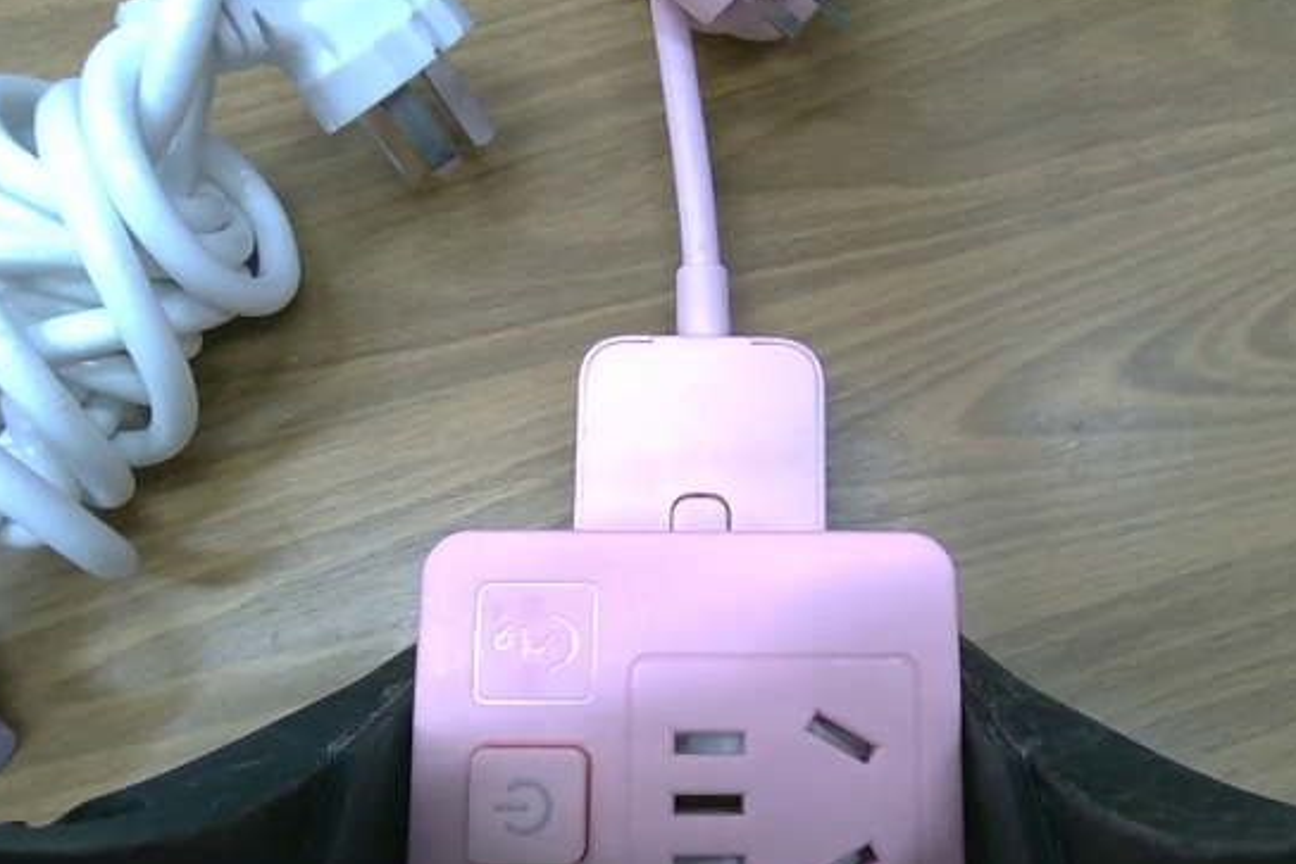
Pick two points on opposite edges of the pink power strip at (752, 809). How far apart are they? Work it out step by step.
Real size ≈ 5.8 cm
Endpoints: (413, 809), (958, 809)
Size in the image = 958 - 413 = 545 px
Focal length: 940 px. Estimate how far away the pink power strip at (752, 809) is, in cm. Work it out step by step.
Distance = focal length · real size / size in the image = 940 · 5.8 / 545 = 10.0 cm
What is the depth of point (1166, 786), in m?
0.078
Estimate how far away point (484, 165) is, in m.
0.198
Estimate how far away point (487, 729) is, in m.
0.099
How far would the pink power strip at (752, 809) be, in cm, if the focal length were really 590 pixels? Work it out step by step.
Distance = focal length · real size / size in the image = 590 · 5.8 / 545 = 6.3 cm
